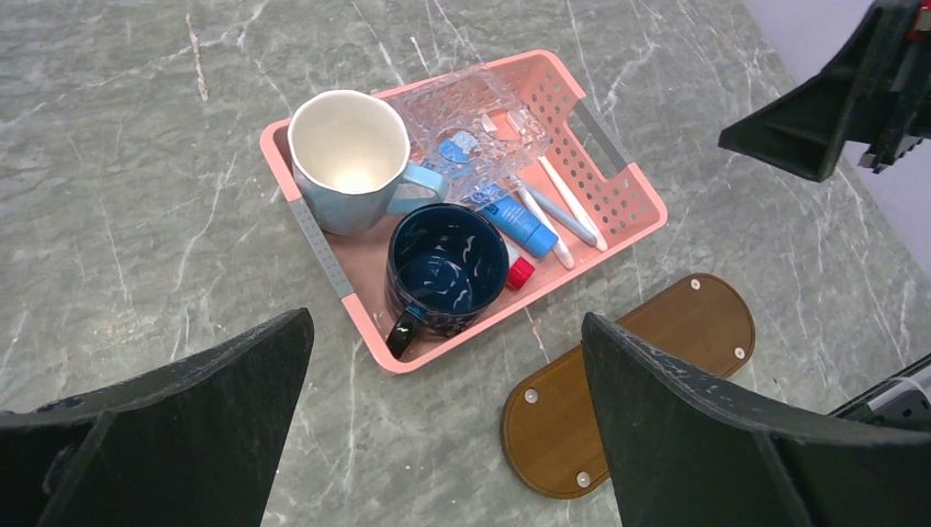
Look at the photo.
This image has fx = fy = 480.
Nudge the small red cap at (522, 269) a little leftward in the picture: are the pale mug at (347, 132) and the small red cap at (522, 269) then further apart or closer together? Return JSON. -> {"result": "closer together"}
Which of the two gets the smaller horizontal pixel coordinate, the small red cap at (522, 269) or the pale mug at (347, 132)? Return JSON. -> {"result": "the pale mug"}
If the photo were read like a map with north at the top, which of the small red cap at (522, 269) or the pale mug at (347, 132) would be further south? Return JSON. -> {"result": "the small red cap"}
